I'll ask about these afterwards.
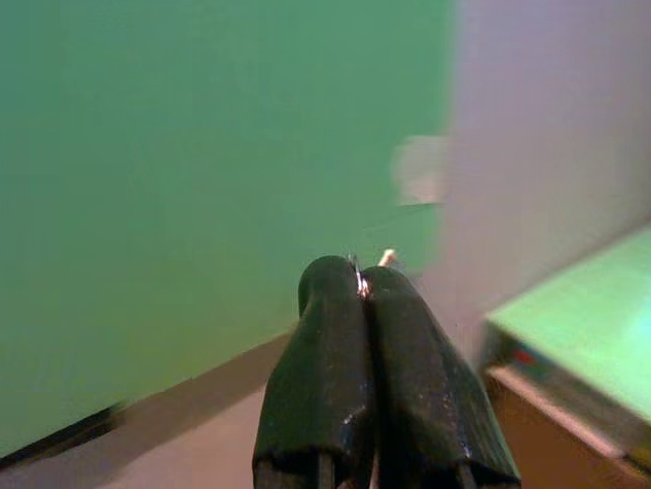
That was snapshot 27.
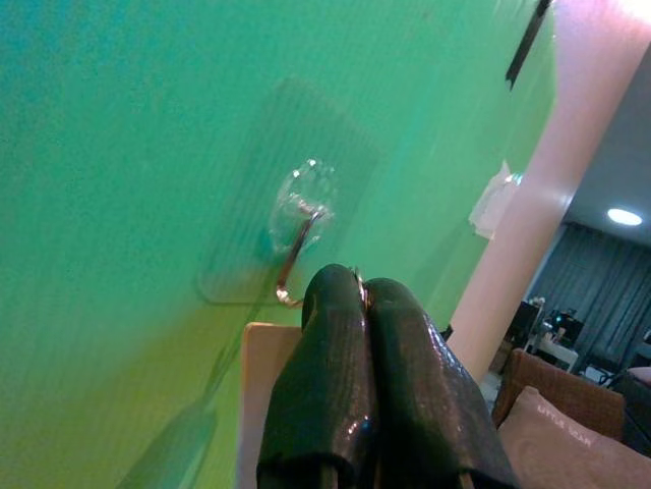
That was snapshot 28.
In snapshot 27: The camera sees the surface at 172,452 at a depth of 293 mm.
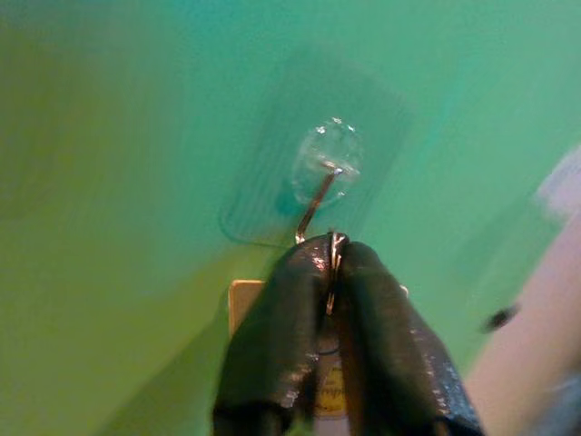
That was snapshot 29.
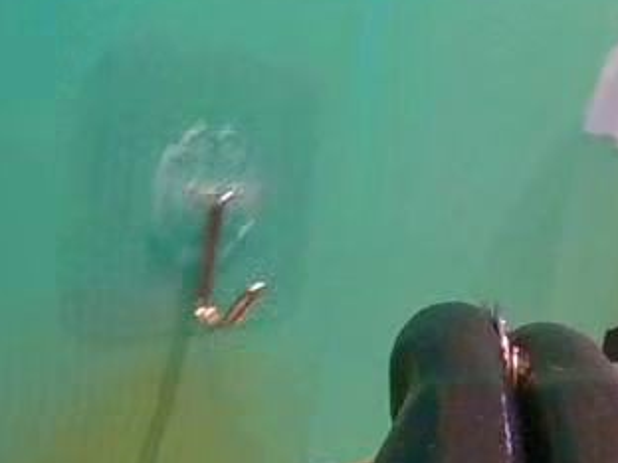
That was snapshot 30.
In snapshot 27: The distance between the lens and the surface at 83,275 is 190 mm.
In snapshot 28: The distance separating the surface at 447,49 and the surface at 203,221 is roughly 94 mm.
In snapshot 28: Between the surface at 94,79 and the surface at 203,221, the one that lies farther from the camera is the surface at 203,221.
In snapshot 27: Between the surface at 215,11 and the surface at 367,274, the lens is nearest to the surface at 367,274.
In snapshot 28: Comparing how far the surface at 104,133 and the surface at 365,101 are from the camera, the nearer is the surface at 104,133.
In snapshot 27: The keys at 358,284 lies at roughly 84 mm from the camera.
